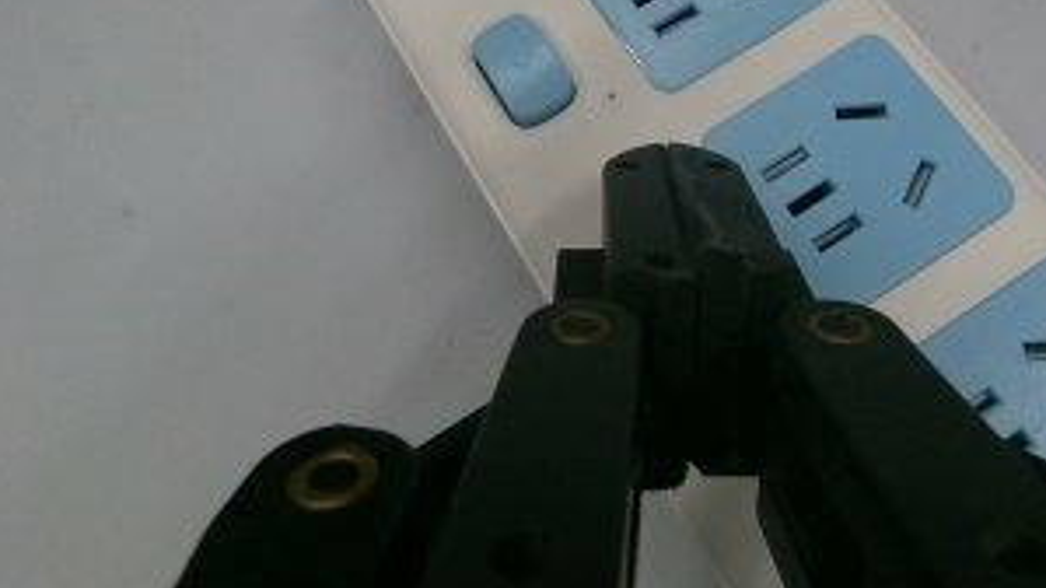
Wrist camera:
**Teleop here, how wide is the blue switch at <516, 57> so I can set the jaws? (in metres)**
0.011 m.

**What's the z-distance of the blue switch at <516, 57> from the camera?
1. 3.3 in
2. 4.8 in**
2.

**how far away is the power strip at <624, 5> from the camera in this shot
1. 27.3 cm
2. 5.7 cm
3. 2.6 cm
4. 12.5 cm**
4.

